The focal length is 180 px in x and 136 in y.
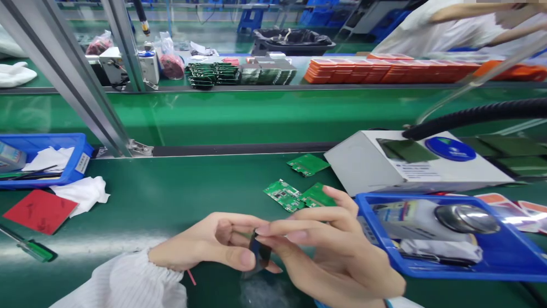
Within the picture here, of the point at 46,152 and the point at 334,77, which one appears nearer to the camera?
the point at 46,152

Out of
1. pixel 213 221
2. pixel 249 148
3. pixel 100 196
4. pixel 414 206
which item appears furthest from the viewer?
pixel 249 148

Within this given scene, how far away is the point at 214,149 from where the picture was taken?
0.39m

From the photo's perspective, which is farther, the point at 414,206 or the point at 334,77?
the point at 334,77

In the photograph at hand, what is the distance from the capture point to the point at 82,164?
23.1 cm

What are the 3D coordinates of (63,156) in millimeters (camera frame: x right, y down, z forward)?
(-405, 3, 226)

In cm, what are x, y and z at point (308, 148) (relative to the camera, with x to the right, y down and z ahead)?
(7.3, -1.8, 49.5)

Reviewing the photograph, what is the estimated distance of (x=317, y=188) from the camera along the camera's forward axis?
41.0 cm

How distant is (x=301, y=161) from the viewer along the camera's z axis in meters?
0.45

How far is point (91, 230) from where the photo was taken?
19.2 centimetres

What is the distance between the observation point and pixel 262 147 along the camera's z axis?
45.5 centimetres

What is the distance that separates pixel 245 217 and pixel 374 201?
0.30 m

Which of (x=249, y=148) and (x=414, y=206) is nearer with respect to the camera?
(x=414, y=206)

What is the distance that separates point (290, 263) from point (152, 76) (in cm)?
67.8

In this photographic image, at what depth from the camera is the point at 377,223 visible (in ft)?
1.11

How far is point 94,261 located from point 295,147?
1.586ft

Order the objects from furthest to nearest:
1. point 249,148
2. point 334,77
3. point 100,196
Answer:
point 334,77, point 249,148, point 100,196

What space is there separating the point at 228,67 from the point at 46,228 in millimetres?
748

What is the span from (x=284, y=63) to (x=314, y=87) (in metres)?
0.16

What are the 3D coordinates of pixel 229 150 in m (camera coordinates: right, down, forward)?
(-0.096, -0.010, 0.403)

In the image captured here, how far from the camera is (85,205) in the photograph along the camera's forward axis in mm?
201

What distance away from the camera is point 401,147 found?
39.6cm

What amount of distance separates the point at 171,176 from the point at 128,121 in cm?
51.9
